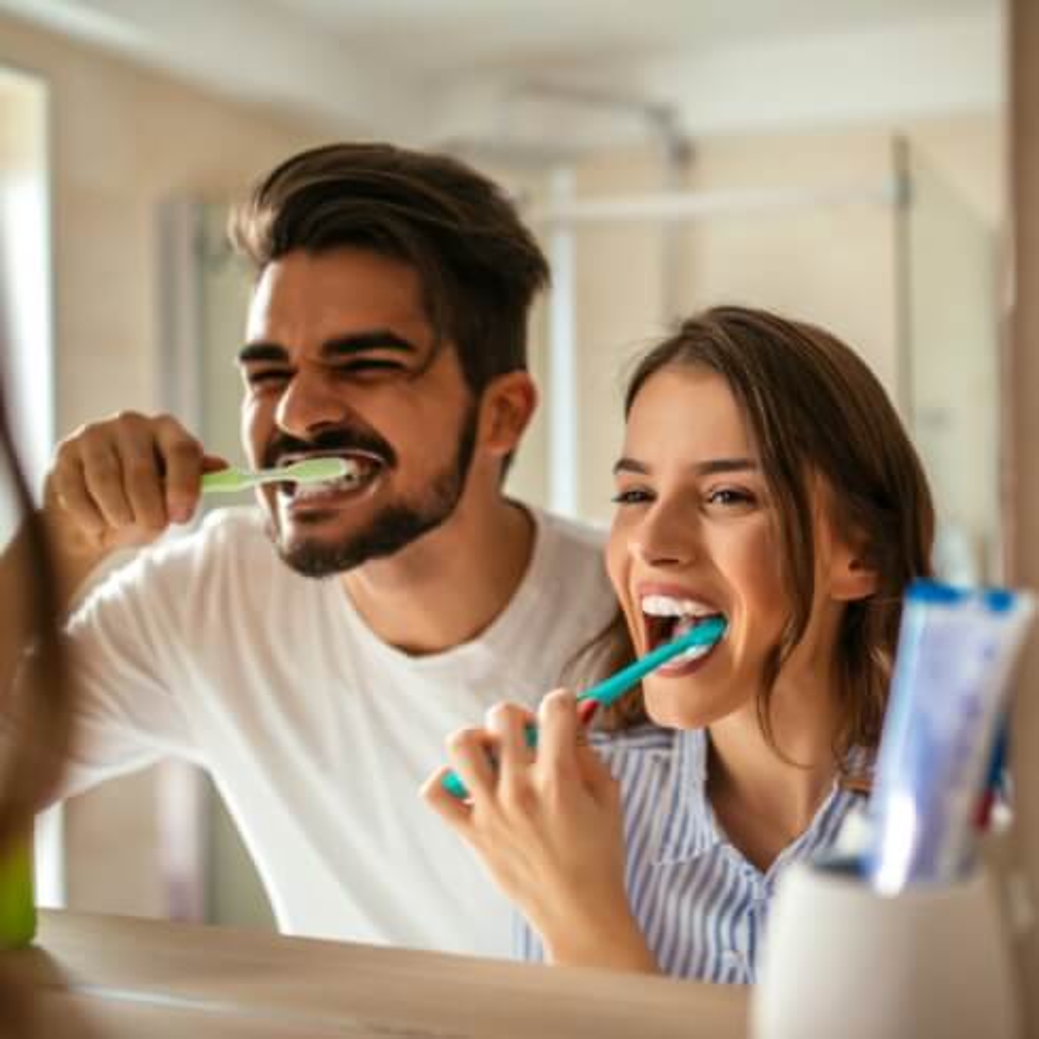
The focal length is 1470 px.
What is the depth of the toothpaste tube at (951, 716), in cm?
39.6
